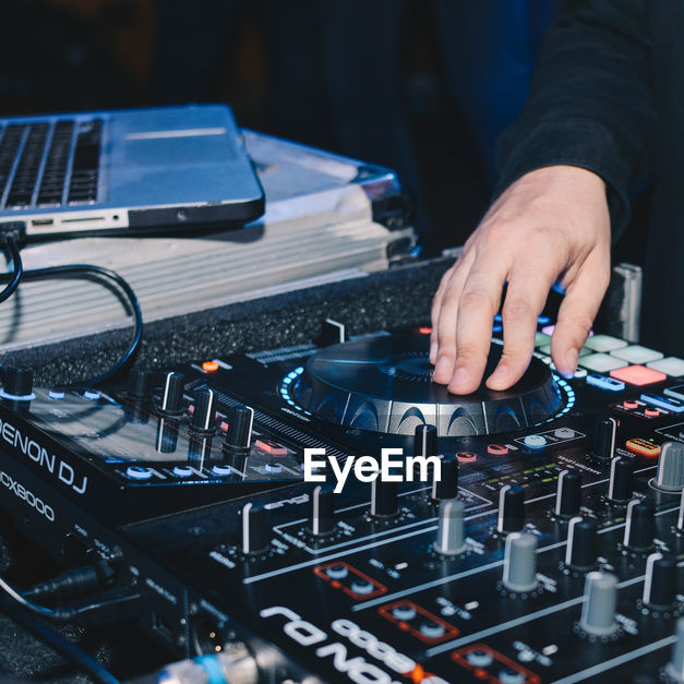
does the camera sit more than 10 feet from the laptop trackpad at (177, 148)
no
which of pixel (659, 612) and the laptop keyboard at (21, 168) does the camera see from farther away
the laptop keyboard at (21, 168)
Would pixel (370, 656) be more than 2 feet from the camera in this shot?
yes
